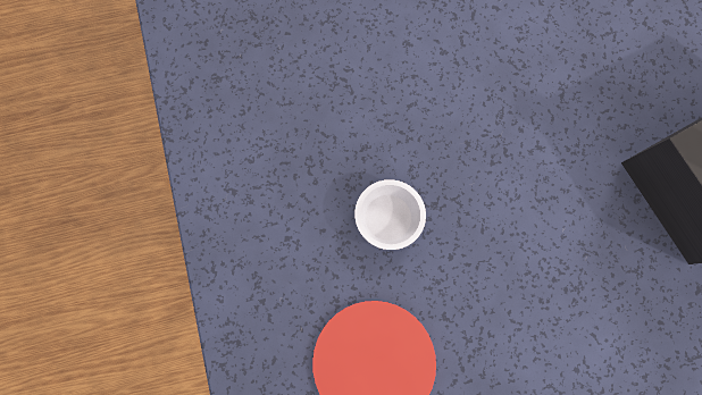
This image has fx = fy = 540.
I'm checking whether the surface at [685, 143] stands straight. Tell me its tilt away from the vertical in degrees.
90 degrees

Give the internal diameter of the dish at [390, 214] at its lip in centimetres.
5.1 cm

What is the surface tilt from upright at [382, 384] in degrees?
90 degrees

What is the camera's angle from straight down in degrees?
12 degrees

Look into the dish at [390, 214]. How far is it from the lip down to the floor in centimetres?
1.6 cm

